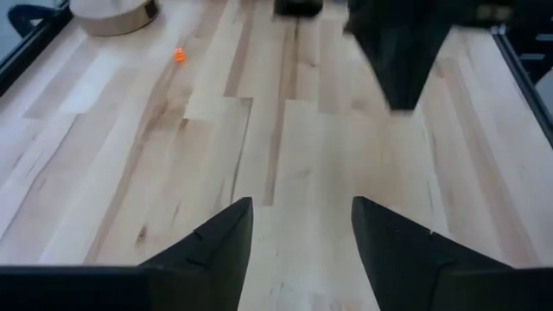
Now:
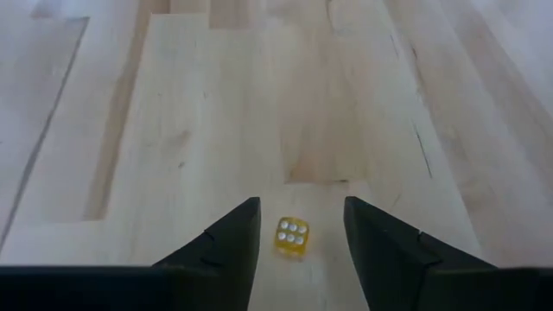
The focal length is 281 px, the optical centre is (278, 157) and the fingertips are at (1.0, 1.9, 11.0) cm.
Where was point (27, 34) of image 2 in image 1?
[222, 105]
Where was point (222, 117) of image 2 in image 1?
[325, 164]
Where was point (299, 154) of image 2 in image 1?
[363, 189]
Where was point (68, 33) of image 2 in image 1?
[243, 106]
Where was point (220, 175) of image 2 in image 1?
[325, 196]
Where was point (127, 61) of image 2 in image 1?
[275, 126]
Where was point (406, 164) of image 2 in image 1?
[419, 202]
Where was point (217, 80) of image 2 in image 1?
[322, 143]
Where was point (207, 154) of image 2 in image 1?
[318, 183]
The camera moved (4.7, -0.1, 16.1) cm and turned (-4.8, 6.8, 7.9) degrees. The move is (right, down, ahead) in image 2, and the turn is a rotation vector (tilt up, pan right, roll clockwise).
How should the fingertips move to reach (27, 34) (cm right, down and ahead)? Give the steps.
Match in image 1: (222, 105)
Lens distortion: small
Without the rotation = (222, 105) rotated by (4.8, -6.8, -7.9) degrees = (176, 89)
Shift in x = 176 − 27 = 149 px
Pixels from centre = 176 − 278 = -102 px
Depth = (focal length × move right − pixels from centre × move ahead) / shift = (281 × 4.7 − (-102) × 16.1) / 149 = (1320.7 − (-1642.2)) / 149 = 2962.9 / 149 = 19.9 cm
Right of the camera ≈ -18.1 cm
Down from the camera ≈ -8.9 cm
From the fingertips = (right, down, depth) − fingertips = (-18.1, -8.9, 19.9) − (1.0, 1.9, 11.0) = (-19.1, -10.8, 8.9) cm
If I closed now, would that point be between the fingertips? no
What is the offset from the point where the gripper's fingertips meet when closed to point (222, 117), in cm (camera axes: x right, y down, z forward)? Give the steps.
Match in image 1: (325, 164)
Lens distortion: small
Without the rotation = (325, 164) rotated by (4.8, -6.8, -7.9) degrees = (290, 136)
Shift in x = 290 − 222 = 68 px
Pixels from centre = 290 − 278 = 12 px
Depth = (focal length × move right − pixels from centre × move ahead) / shift = (281 × 4.7 − 12 × 16.1) / 68 = (1320.7 − 193.2) / 68 = 1127.5 / 68 = 16.6 cm
Right of the camera = (x − centre x) × depth / focal length = (222 − 278) × 16.6 / 281 = -3.3 cm
Down from the camera = (y − centre y) × depth / focal length = (117 − 157) × 16.6 / 281 = -2.4 cm
From the fingertips = (right, down, depth) − fingertips = (-3.3, -2.4, 16.6) − (1.0, 1.9, 11.0) = (-4.3, -4.3, 5.6) cm
If I closed now, would that point be between the fingertips? no
